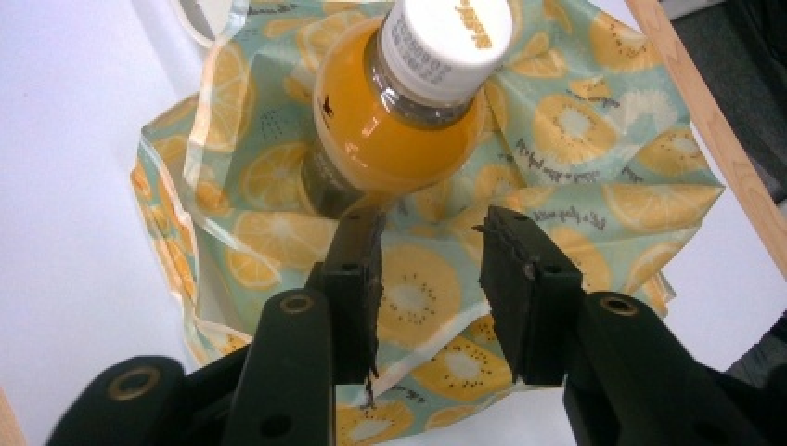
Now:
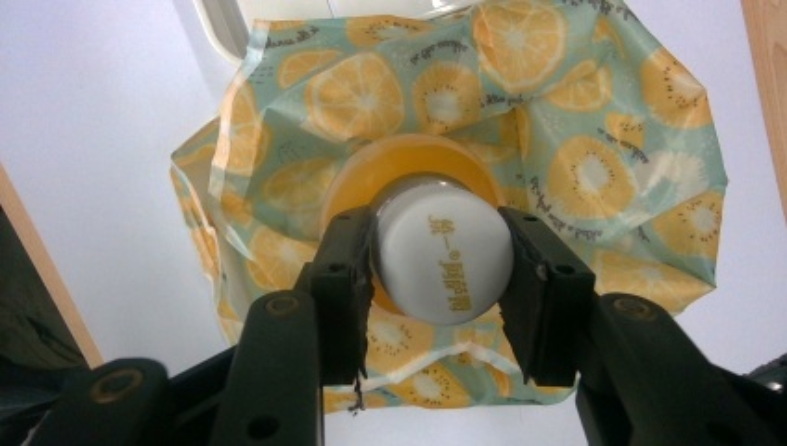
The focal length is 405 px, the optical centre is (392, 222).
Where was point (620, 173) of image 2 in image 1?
[598, 119]
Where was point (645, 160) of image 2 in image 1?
[616, 105]
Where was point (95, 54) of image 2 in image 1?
[48, 65]
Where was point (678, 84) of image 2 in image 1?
[624, 38]
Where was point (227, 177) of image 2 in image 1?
[205, 159]
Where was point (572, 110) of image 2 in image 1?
[538, 78]
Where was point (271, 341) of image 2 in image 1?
on the gripper
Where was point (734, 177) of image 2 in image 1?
hidden
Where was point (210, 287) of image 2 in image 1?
[179, 311]
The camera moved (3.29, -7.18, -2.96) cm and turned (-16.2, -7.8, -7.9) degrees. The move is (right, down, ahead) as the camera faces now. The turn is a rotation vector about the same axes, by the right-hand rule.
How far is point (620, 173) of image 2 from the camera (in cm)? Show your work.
In image 1: (598, 119)
Lens distortion: small
Corrected for the turn = (598, 119) rotated by (16.2, 7.8, 7.9) degrees = (728, 9)
Shift in y = 9 − 173 = -164 px
Pixels from centre = 9 − 222 = -213 px
Depth = (focal length × move down − pixels from centre × move ahead) ÷ shift = (405 × (-7.18) − (-213) × (-2.96)) ÷ (-164) = (-2907.9 − 630.48) ÷ (-164) = -3538.38 ÷ (-164) = 21.6 cm
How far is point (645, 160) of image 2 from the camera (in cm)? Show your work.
In image 1: (616, 105)
Lens distortion: small
Corrected for the turn = (616, 105) rotated by (16.2, 7.8, 7.9) degrees = (759, -8)
Shift in y = -8 − 160 = -168 px
Pixels from centre = -8 − 222 = -230 px
Depth = (focal length × move down − pixels from centre × move ahead) ÷ shift = (405 × (-7.18) − (-230) × (-2.96)) ÷ (-168) = (-2907.9 − 680.8) ÷ (-168) = -3588.7 ÷ (-168) = 21.4 cm
